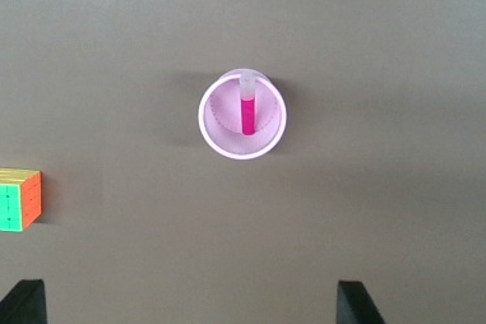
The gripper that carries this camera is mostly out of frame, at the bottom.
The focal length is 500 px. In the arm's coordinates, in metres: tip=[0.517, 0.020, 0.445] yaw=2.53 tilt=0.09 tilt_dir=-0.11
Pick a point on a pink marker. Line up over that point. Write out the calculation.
Pink marker: at (246, 81)
Where the gripper would land: (243, 130)
Gap right in the picture ≈ 0.007 m
Gap up in the picture ≈ 0.061 m
Picture right, in the arm's axes = (cos(yaw), sin(yaw)) = (cos(2.53), sin(2.53)) = (-0.819, 0.574)
Picture up, in the arm's axes = (-sin(yaw), cos(yaw)) = (-0.574, -0.819)
Move = gap right × picture right + gap up × picture up = 0.007 × (-0.819, 0.574) + 0.061 × (-0.574, -0.819) = (-0.041, -0.046) m
Goal = tip + move = (0.517, 0.020) + (-0.041, -0.046) = (0.476, -0.026) m
Length of the move = √((-0.041)² + (-0.046)²) = 0.062 m
Already lined up (within 0.02 m)? 0.062 ≥ 0.02, so no
